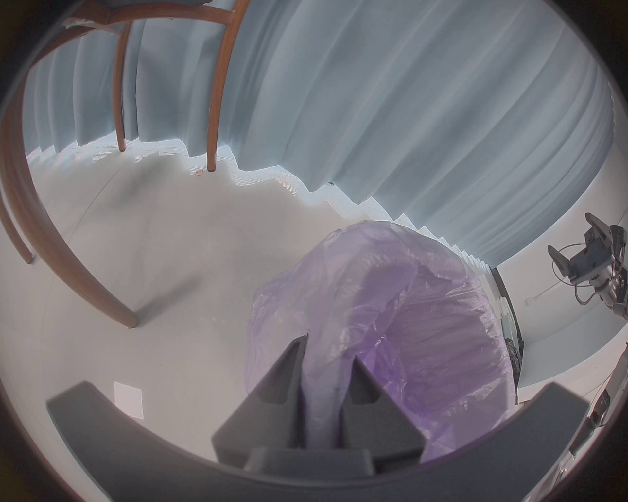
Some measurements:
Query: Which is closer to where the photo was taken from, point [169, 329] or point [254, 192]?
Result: point [169, 329]
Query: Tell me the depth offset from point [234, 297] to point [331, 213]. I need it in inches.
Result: roughly 10.3 inches
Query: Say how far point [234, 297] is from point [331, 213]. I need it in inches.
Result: roughly 15.5 inches
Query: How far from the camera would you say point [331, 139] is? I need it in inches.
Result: roughly 14.9 inches
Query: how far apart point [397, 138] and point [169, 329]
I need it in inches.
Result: roughly 26.4 inches
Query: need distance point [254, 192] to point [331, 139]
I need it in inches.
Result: roughly 9.9 inches
